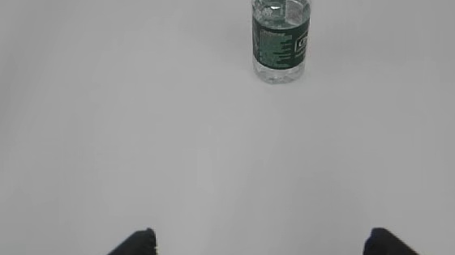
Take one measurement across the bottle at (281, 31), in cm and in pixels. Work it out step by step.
Actual span: about 5.7 cm
Edges: (251, 31), (308, 31)
Apparent span = 308 - 251 = 57 px
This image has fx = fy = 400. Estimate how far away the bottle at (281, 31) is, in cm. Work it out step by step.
Depth = focal length * actual span / apparent span = 400 * 5.7 / 57 = 40.0 cm
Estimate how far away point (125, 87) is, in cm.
44.4
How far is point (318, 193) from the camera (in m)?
0.375
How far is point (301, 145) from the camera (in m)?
0.403
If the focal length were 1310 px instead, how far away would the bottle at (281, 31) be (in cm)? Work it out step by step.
Depth = focal length * actual span / apparent span = 1310 * 5.7 / 57 = 131.0 cm
